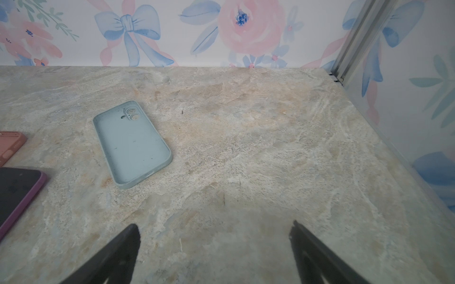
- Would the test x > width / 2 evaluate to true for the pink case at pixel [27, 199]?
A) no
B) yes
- A
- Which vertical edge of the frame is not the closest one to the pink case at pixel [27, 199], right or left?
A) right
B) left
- A
